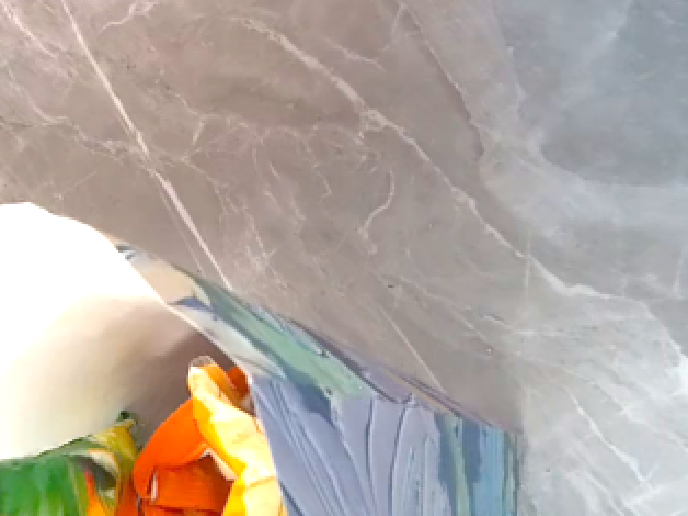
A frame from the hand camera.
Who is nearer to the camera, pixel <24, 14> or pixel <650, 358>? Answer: pixel <650, 358>
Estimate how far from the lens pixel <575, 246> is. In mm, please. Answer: around 355 millimetres
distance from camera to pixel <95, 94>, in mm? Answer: around 513 millimetres
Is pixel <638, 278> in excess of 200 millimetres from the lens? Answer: yes
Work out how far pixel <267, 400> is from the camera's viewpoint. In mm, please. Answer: around 102 millimetres
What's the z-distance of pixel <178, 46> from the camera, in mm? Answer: around 497 millimetres
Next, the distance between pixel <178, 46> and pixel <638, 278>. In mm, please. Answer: around 344 millimetres
